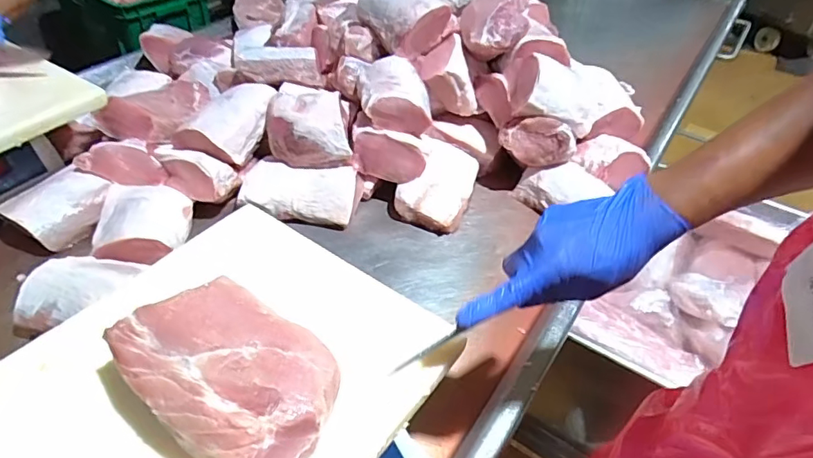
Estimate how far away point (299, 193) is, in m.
0.819
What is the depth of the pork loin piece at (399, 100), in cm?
88.3
